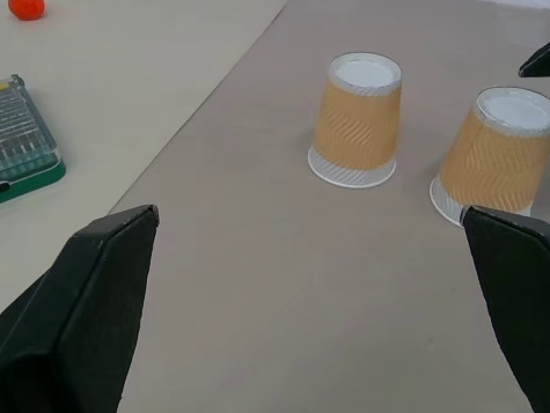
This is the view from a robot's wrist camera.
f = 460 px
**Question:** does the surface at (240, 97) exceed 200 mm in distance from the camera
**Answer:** yes

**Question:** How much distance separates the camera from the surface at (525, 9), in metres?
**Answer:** 0.606

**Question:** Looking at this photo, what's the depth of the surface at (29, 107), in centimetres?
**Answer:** 40.7

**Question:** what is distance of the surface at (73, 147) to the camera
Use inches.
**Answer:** 15.8

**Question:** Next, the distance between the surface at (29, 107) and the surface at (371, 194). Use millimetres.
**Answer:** 312

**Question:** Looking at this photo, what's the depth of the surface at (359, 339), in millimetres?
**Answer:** 266

